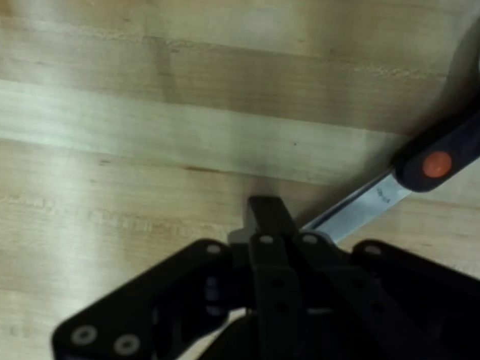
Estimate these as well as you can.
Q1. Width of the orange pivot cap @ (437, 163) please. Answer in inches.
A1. Maybe 0.4 inches.

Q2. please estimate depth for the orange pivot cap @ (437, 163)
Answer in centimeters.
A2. It's 14.7 centimeters away.

